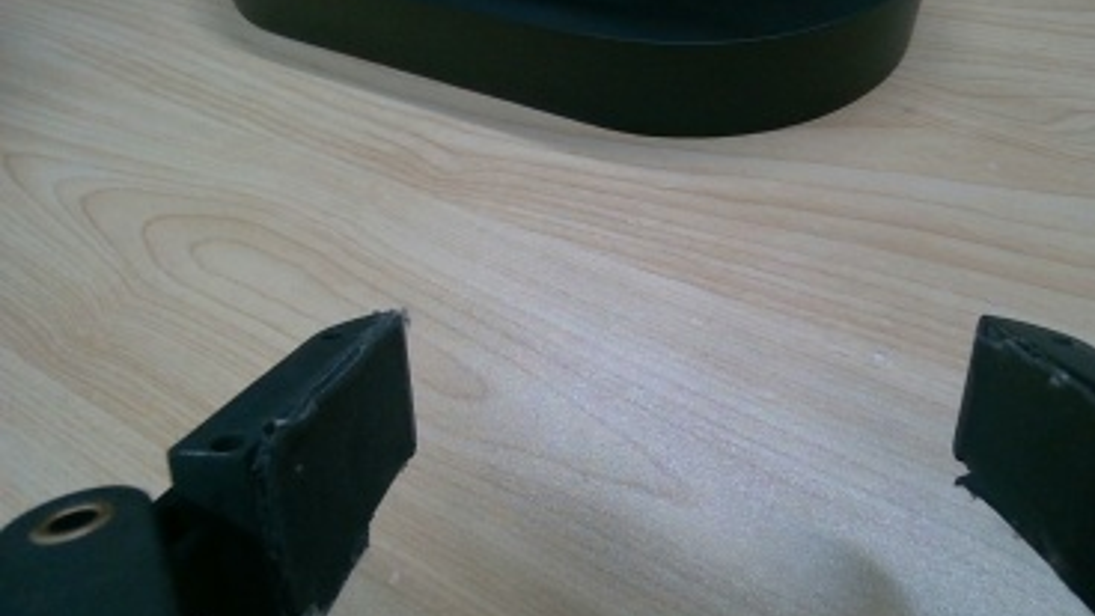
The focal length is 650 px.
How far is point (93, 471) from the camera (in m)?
0.136
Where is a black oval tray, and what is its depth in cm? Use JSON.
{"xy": [656, 49], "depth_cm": 17.3}
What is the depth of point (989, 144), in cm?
18.3
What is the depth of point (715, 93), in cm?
18.1
